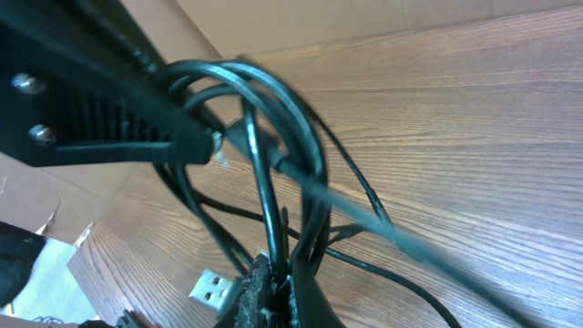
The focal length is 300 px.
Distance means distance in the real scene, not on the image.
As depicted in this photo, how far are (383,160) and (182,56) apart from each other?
2.758 ft

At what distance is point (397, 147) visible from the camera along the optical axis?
0.481 metres

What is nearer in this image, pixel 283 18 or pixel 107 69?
pixel 107 69

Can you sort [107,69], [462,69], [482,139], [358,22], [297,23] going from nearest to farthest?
[107,69]
[482,139]
[462,69]
[358,22]
[297,23]

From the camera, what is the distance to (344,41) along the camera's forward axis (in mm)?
722

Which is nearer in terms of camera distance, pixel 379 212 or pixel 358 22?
pixel 379 212

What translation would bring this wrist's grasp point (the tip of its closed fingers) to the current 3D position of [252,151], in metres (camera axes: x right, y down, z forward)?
(-0.013, -0.039, 0.012)

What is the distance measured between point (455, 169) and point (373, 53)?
33.9 cm

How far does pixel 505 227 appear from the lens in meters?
0.345

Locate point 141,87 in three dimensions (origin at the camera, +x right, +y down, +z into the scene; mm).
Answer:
(-51, -26, 101)

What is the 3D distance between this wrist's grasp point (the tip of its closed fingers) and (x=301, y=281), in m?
0.022

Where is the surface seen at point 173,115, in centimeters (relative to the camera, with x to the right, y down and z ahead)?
(-4.1, -1.7, 10.5)

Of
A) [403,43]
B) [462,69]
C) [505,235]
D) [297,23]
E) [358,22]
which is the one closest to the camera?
[505,235]

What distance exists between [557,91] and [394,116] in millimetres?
216

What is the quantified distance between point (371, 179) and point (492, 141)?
0.570 ft

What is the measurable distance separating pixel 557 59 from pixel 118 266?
0.928m

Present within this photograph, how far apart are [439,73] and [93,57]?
0.549 m

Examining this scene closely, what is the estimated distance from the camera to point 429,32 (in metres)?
0.588

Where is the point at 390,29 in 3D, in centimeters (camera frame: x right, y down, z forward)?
(22.1, -29.1, 64.3)

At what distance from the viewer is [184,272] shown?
1.890 ft

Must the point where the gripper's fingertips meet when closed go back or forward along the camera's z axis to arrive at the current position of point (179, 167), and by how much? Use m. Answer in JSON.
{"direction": "forward", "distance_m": 0.029}

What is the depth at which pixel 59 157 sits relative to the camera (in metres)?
0.117

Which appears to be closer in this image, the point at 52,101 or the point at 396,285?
the point at 52,101

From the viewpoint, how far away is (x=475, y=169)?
0.397 meters

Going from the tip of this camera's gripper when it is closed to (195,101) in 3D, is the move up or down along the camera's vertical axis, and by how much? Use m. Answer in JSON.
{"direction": "up", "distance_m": 0.057}

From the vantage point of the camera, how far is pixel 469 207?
377mm

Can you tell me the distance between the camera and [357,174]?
483 mm
